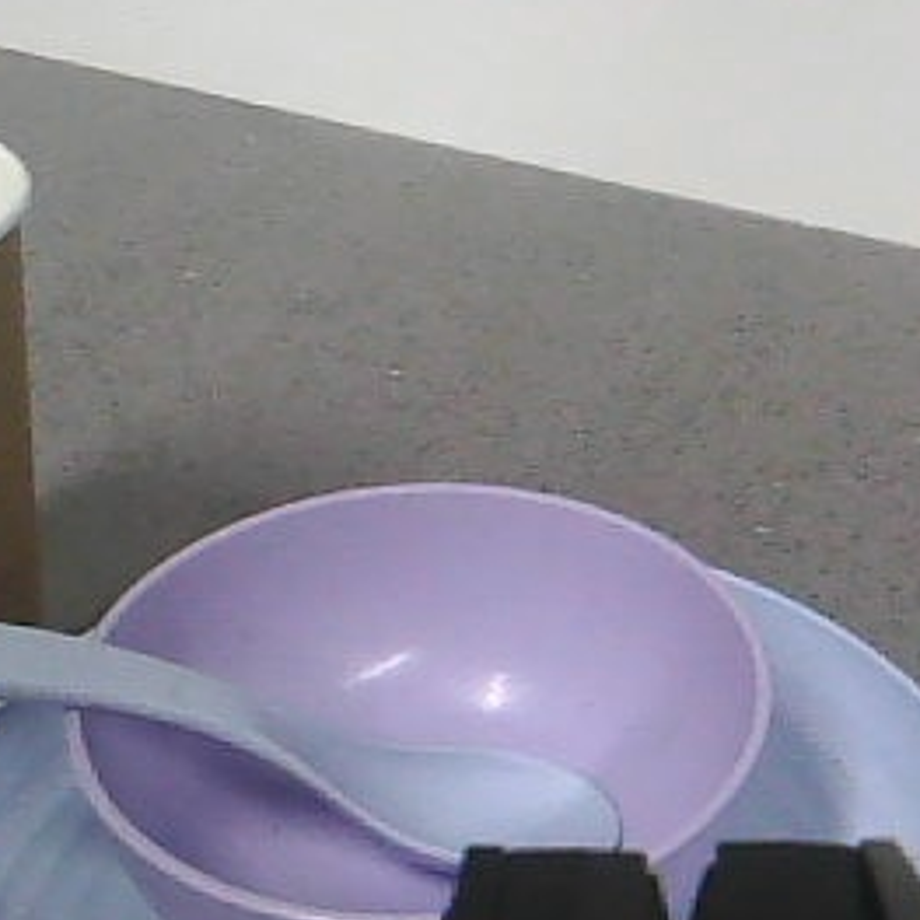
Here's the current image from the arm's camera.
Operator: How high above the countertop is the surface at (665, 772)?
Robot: 24mm
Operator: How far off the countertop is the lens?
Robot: 269mm
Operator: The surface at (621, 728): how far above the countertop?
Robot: 23mm
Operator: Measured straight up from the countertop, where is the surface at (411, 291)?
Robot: 0mm
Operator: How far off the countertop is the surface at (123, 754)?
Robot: 49mm
